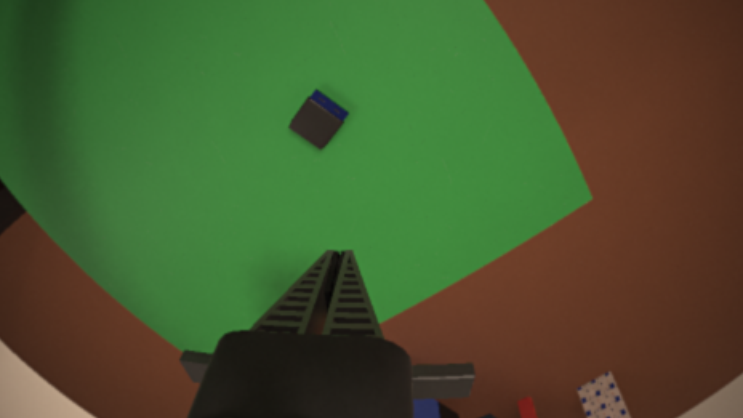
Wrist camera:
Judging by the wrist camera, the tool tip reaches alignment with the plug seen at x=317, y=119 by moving up.
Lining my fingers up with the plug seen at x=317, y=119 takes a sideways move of 4cm left.
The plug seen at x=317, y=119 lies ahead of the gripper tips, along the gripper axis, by 16cm.
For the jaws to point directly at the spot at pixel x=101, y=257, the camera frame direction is down.
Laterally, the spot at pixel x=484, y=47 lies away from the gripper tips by 10cm right.
